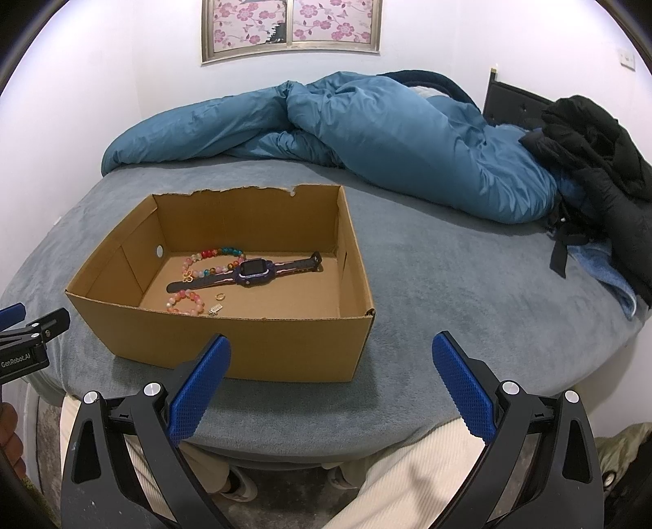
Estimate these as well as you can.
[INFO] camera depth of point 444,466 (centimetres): 16.5
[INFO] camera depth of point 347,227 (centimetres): 25.8
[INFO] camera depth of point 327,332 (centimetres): 16.6
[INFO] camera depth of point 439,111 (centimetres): 41.3
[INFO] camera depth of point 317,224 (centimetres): 35.3
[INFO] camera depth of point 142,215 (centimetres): 27.8
